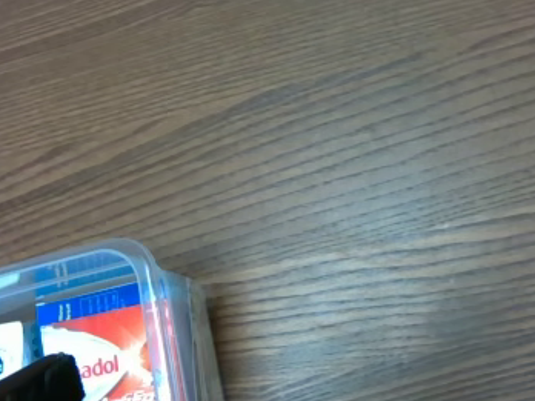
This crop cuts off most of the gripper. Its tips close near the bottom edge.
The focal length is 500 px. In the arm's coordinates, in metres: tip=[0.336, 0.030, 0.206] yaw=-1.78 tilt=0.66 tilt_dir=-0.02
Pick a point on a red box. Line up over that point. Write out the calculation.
Red box: at (108, 386)
Where the gripper would land: (360, 333)
Gap right in the image ≈ -0.126 m
Gap up in the image ≈ -0.026 m
Image right, in the arm's axes = (cos(yaw), sin(yaw)) = (cos(-1.78), sin(-1.78)) = (-0.208, -0.978)
Image up, in the arm's axes = (-sin(yaw), cos(yaw)) = (0.978, -0.208)
Move = gap right × image right + gap up × image up = -0.126 × (-0.208, -0.978) + (-0.026) × (0.978, -0.208) = (0.001, 0.129) m
Target = tip + move = (0.336, 0.030) + (0.001, 0.129) = (0.337, 0.159) m
Distance to move = √(0.001² + 0.129²) = 0.129 m
Already lined up (within 0.02 m)? 0.129 ≥ 0.02, so no
